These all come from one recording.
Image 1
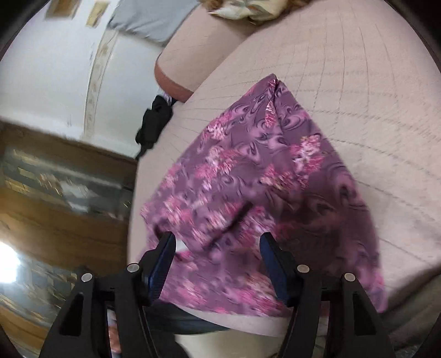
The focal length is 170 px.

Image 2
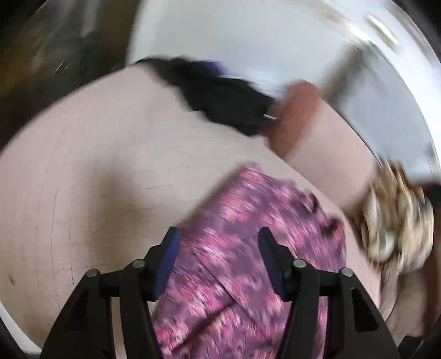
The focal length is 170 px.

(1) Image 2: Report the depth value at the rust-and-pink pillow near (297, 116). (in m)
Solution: 0.458
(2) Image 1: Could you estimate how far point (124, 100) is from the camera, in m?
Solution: 0.919
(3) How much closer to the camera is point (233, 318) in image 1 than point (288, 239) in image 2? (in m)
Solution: 0.132
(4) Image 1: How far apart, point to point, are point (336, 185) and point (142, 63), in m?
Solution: 1.071
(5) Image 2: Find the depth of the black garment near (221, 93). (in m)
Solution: 0.406
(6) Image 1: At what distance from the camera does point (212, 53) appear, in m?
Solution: 0.476
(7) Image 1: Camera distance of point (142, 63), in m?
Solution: 0.703
